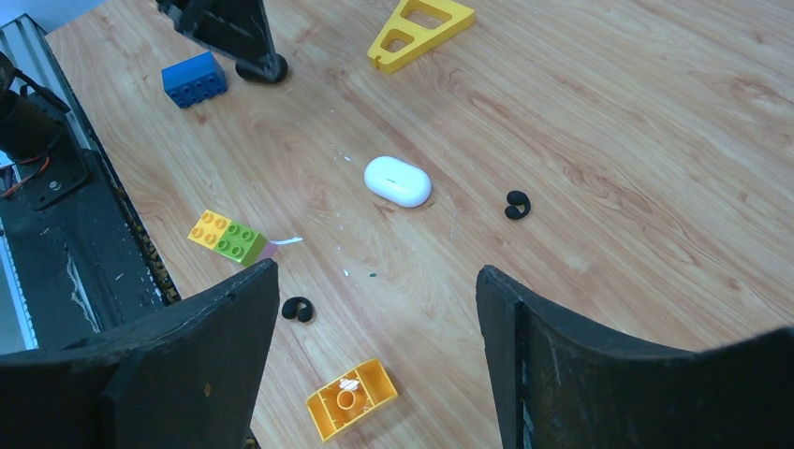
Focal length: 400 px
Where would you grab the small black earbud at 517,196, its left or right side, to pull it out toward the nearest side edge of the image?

Right.

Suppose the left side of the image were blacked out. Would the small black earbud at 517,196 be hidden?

No.

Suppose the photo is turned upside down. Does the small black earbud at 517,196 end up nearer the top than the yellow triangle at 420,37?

Yes.

